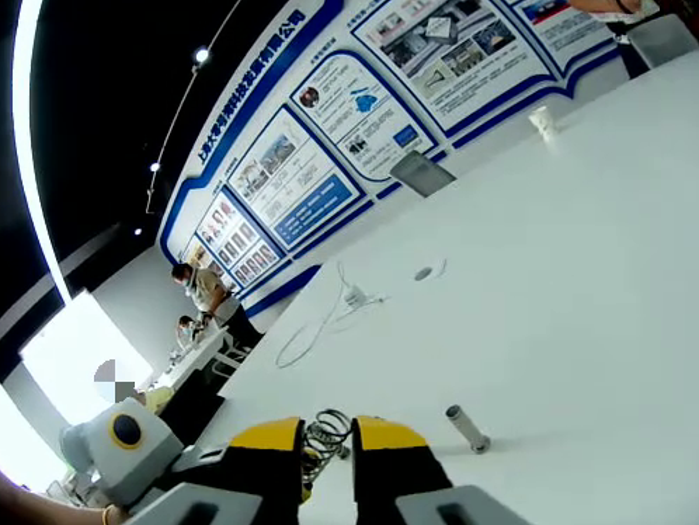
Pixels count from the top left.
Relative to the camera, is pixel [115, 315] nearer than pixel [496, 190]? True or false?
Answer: False.
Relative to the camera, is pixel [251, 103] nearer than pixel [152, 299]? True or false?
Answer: True.
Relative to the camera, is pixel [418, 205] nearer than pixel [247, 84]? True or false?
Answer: True.
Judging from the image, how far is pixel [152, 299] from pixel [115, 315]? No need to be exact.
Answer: approx 0.7 m
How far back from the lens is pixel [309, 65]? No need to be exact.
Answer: 1.9 m from the camera.
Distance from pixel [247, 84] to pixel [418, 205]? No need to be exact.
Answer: Straight line: 2.2 m.
